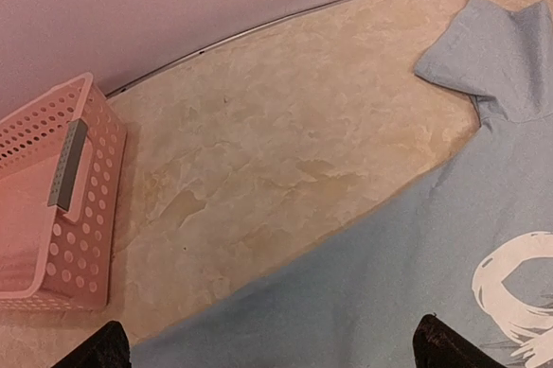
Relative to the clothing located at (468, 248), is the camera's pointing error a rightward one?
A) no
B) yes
A) no
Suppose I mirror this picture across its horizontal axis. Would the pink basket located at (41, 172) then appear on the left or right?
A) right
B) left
B) left
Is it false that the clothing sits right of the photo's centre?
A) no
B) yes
A) no
